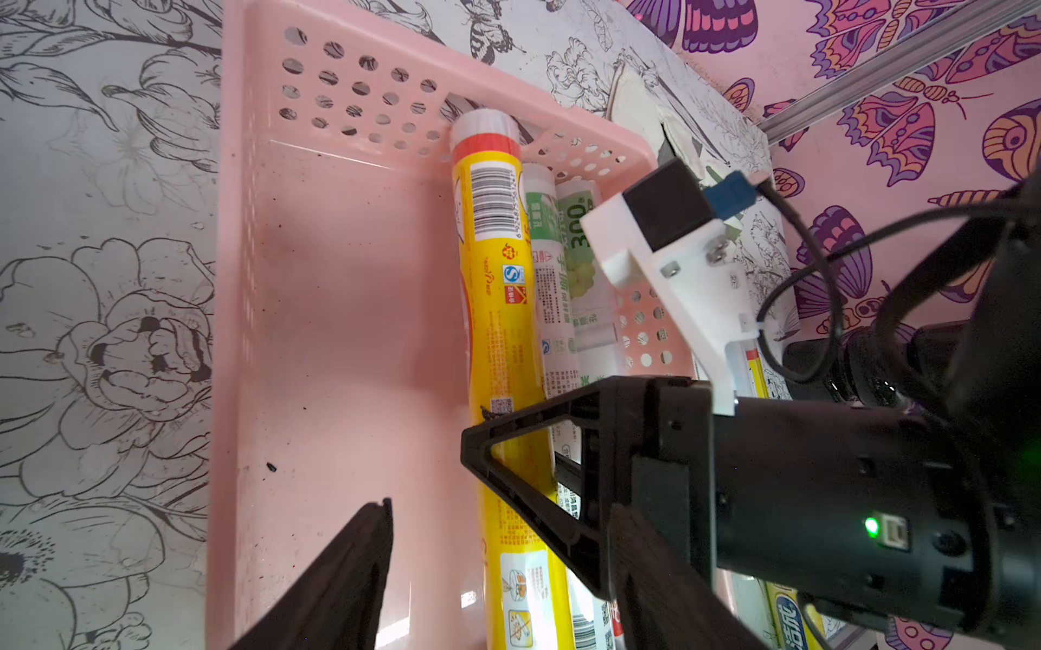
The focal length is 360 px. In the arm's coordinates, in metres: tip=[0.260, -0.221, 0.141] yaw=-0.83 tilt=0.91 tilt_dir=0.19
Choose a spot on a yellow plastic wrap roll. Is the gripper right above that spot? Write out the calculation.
Yellow plastic wrap roll: at (494, 315)
Going straight down, the gripper lands at: (372, 474)
Error right in the image: about 0.031 m
Error up in the image: about 0.072 m
Image right, in the arm's axes = (cos(yaw), sin(yaw)) = (cos(-0.83), sin(-0.83)) = (0.675, -0.738)
Image up, in the arm's axes = (-sin(yaw), cos(yaw)) = (0.738, 0.675)
Move = error right * image right + error up * image up = 0.031 * (0.675, -0.738) + 0.072 * (0.738, 0.675) = (0.074, 0.026) m
Goal = tip + move = (0.260, -0.221) + (0.074, 0.026) = (0.334, -0.195) m
Distance to move = sqrt(0.074^2 + 0.026^2) = 0.078 m
Lined up (within 0.02 m)? 0.078 >= 0.02, so no
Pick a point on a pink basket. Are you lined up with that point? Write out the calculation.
Pink basket: at (337, 337)
Going straight down, the gripper lands at: (372, 474)
Error right in the image: about -0.025 m
Error up in the image: about 0.069 m
Image right, in the arm's axes = (cos(yaw), sin(yaw)) = (cos(-0.83), sin(-0.83)) = (0.675, -0.738)
Image up, in the arm's axes = (-sin(yaw), cos(yaw)) = (0.738, 0.675)
Move = error right * image right + error up * image up = -0.025 * (0.675, -0.738) + 0.069 * (0.738, 0.675) = (0.034, 0.065) m
Goal = tip + move = (0.260, -0.221) + (0.034, 0.065) = (0.294, -0.156) m
Distance to move = sqrt(0.034^2 + 0.065^2) = 0.073 m
Lined up (within 0.02 m)? 0.073 >= 0.02, so no
